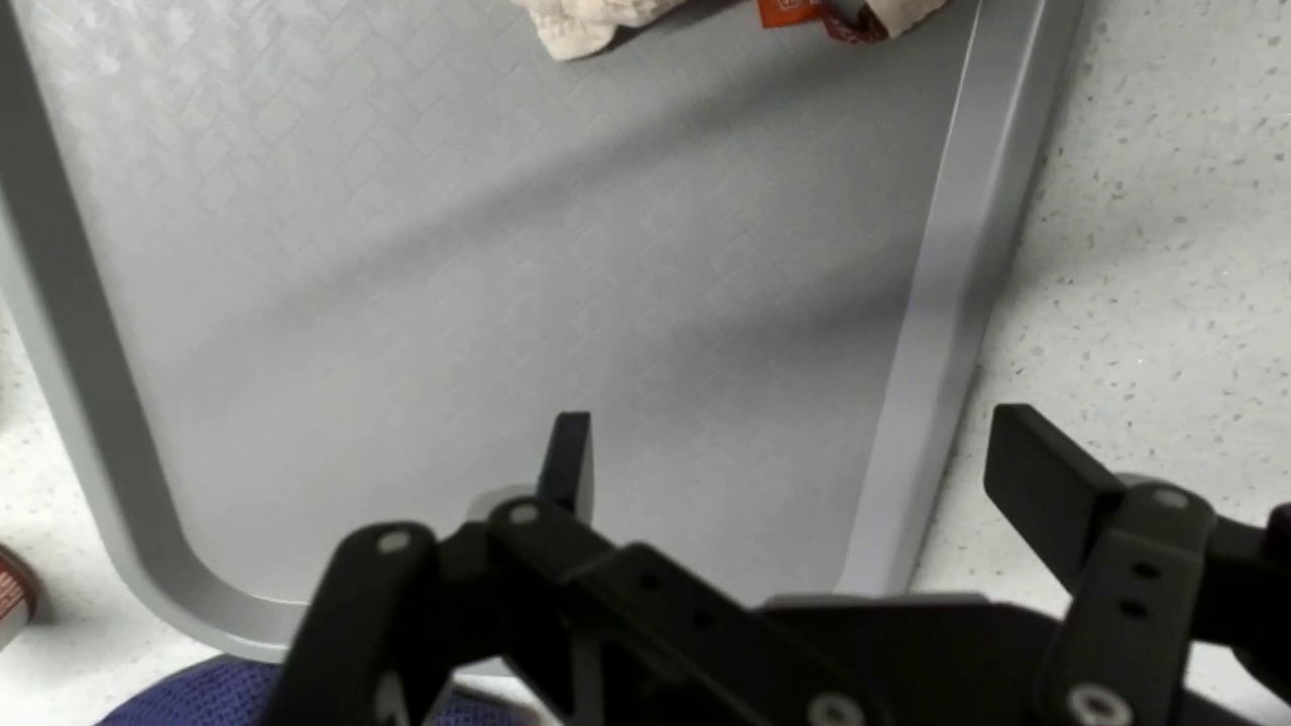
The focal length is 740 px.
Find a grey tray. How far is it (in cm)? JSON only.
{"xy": [424, 238], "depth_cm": 23.4}
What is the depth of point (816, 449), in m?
0.27
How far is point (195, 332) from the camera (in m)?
0.25
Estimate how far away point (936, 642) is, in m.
0.09
